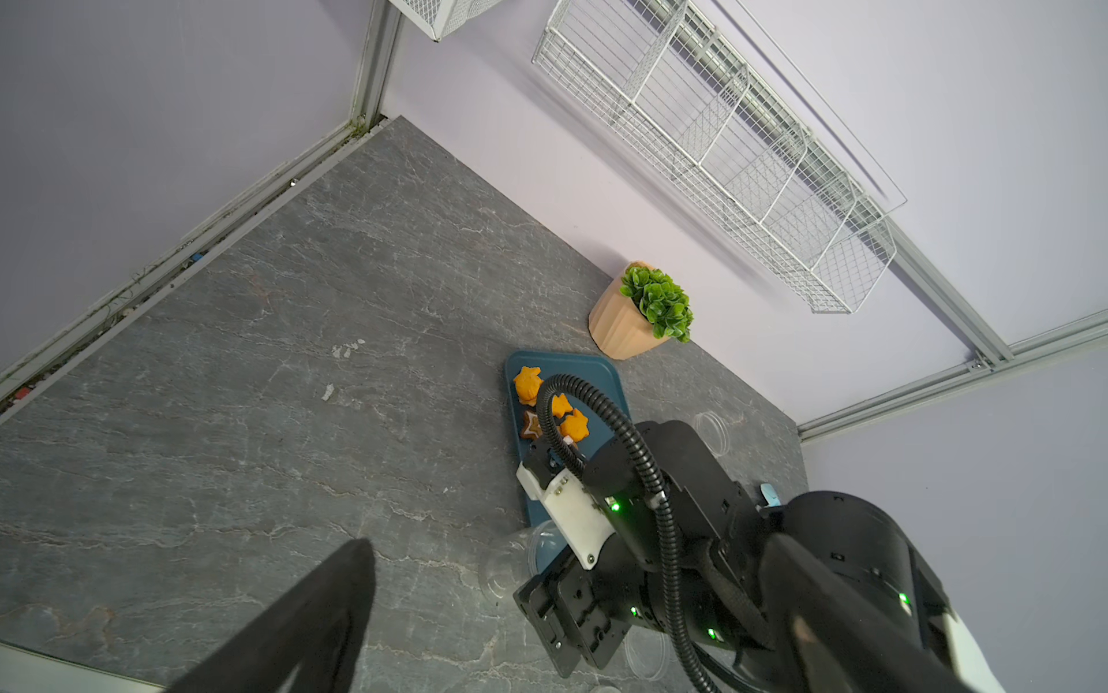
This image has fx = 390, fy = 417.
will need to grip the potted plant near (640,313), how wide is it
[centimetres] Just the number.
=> 16.5
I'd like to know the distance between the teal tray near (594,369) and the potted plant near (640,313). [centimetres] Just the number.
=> 12.1
